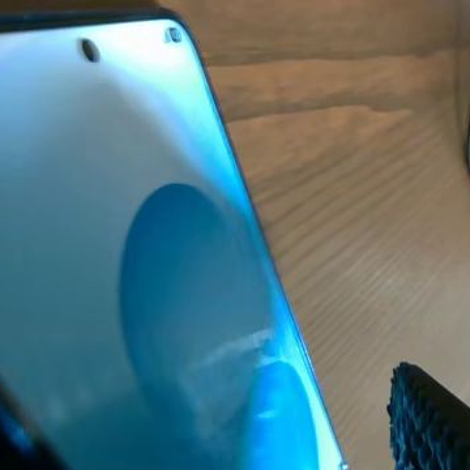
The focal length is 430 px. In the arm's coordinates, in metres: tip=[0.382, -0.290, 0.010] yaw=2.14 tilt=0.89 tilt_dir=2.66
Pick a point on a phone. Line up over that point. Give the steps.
Phone: pixel (52, 191)
Where the gripper would land: (237, 371)
Error right in the picture: about -0.042 m
Error up in the picture: about 0.042 m
Picture right, in the arm's axes = (cos(yaw), sin(yaw)) = (cos(2.14), sin(2.14)) = (-0.539, 0.842)
Picture up, in the arm's axes = (-sin(yaw), cos(yaw)) = (-0.842, -0.539)
Move = error right * picture right + error up * picture up = -0.042 * (-0.539, 0.842) + 0.042 * (-0.842, -0.539) = (-0.013, -0.058) m
New position = tip + move = (0.382, -0.290) + (-0.013, -0.058) = (0.369, -0.348) m
Length of the move = sqrt((-0.013)^2 + (-0.058)^2) = 0.059 m
Lined up to begin with (within 0.02 m)? 0.059 >= 0.02, so no
